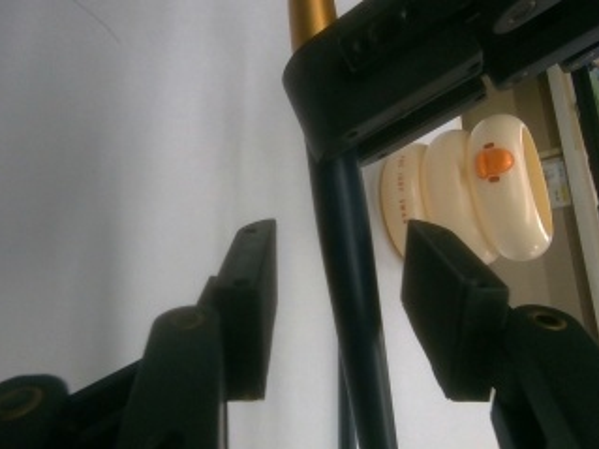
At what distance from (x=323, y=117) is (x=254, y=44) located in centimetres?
16.5

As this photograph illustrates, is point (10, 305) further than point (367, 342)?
Yes

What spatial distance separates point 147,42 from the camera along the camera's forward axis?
0.17m

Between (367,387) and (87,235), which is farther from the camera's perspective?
(87,235)

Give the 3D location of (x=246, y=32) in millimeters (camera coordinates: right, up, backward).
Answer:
(-29, 104, -222)

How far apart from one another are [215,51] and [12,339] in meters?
0.15

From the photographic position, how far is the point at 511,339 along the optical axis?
0.219ft

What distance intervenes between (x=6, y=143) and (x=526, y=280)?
5.378 ft

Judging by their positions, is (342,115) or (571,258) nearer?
(342,115)

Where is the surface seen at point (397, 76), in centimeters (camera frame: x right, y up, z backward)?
(1.9, 2.9, -8.1)

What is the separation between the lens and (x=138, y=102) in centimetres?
16.1

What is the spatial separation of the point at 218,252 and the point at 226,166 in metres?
0.04

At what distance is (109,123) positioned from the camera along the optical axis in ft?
0.49

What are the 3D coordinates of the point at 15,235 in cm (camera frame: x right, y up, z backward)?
(-8.4, -0.3, -12.1)

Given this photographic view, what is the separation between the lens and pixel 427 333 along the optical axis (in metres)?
0.09

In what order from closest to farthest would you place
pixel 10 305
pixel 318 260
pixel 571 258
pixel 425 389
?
pixel 10 305
pixel 318 260
pixel 425 389
pixel 571 258

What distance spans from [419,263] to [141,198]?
0.366ft

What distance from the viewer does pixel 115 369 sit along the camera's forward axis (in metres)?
0.14

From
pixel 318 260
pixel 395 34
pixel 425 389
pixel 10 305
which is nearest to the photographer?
pixel 395 34

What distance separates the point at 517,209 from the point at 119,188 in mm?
229

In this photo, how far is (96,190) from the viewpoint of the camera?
0.14 meters

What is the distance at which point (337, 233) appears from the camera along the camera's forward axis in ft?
0.28

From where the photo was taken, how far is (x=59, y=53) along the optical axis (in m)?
0.14
